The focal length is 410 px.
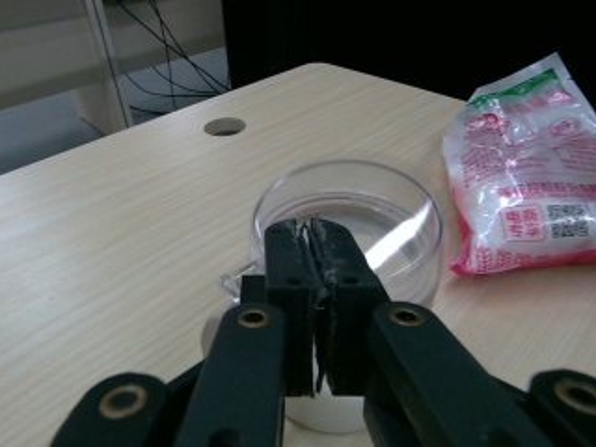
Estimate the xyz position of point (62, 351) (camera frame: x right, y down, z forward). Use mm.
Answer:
(-142, 77, 233)

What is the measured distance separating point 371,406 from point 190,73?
195.4 cm

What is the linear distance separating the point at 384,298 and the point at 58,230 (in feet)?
1.045

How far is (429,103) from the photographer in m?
0.526

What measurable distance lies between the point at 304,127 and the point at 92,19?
1.293 metres

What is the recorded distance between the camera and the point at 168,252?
0.301 meters

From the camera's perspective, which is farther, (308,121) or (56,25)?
(56,25)

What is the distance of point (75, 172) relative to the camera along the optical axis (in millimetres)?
388

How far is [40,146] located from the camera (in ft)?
5.635

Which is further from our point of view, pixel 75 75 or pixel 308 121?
pixel 75 75

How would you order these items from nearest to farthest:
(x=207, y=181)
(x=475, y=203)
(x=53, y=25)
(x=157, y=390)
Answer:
(x=157, y=390), (x=475, y=203), (x=207, y=181), (x=53, y=25)

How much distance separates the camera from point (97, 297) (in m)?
0.266

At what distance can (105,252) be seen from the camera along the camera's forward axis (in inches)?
11.79

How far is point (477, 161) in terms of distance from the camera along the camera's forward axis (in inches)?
12.12

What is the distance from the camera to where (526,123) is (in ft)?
1.139

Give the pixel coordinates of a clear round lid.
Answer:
[380, 198]

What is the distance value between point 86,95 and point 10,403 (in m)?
1.869

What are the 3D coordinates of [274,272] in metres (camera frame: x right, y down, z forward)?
(-0.005, 0.011, 0.088)
